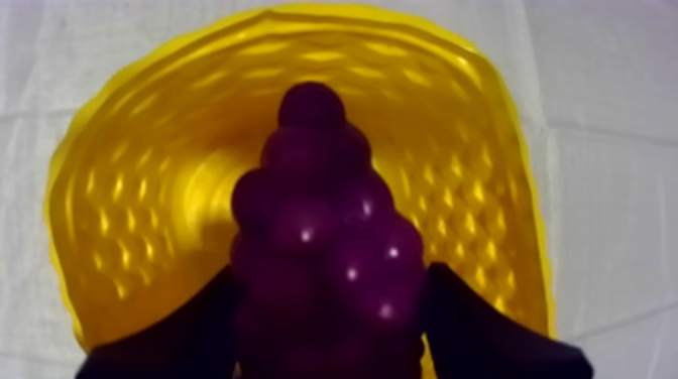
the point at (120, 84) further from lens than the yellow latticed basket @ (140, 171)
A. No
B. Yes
A. No
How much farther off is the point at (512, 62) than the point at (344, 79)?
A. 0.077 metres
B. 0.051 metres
A. 0.077 metres
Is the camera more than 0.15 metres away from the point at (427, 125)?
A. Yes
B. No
A. Yes
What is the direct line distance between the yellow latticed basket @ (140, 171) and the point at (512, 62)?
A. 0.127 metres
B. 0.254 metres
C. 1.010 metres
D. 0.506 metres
B. 0.254 metres
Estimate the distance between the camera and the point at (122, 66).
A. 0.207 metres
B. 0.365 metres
A. 0.207 metres
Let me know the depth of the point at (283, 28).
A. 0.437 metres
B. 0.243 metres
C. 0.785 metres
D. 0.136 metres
D. 0.136 metres
